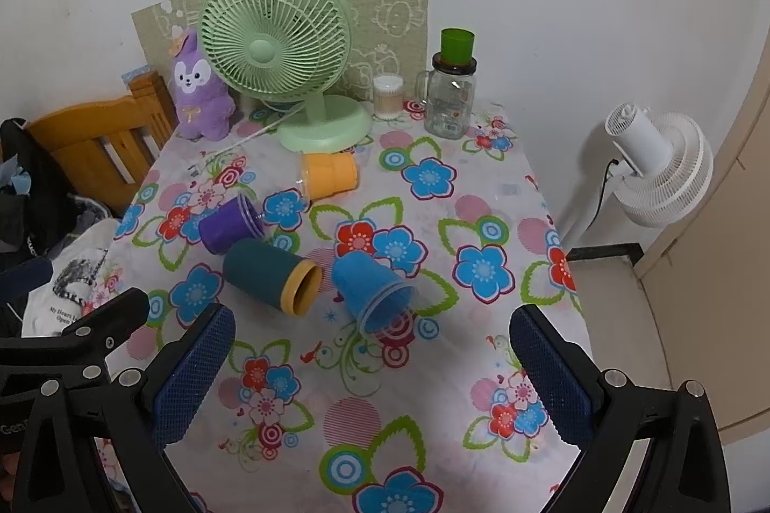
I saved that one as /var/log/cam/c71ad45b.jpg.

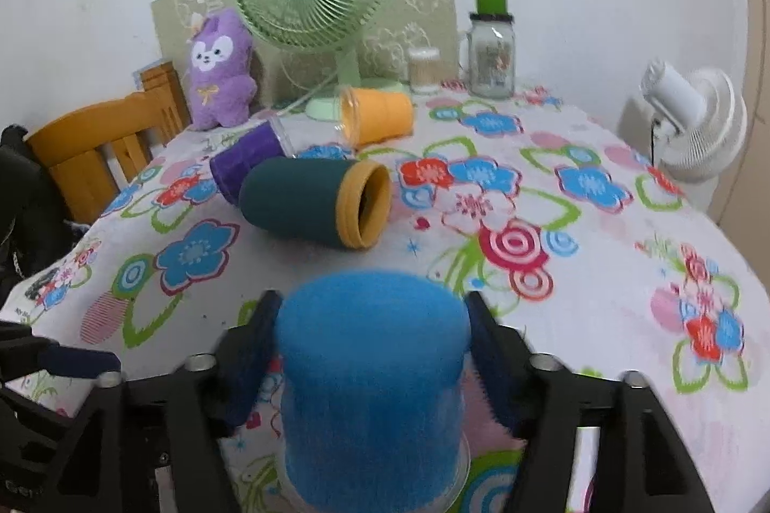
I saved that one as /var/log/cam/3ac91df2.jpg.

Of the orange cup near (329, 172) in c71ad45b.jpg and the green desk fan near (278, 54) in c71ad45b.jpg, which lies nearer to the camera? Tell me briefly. Should be the green desk fan.
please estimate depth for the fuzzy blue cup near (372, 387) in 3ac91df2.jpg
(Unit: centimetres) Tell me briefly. The fuzzy blue cup near (372, 387) in 3ac91df2.jpg sits about 7.8 cm away.
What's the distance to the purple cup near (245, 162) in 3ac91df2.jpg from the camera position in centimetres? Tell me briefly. I'd say 28.5 cm.
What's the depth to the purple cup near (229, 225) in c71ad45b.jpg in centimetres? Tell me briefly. The depth is 39.0 cm.
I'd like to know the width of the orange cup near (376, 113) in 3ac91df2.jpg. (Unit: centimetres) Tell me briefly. Around 6.3 cm, I'd say.
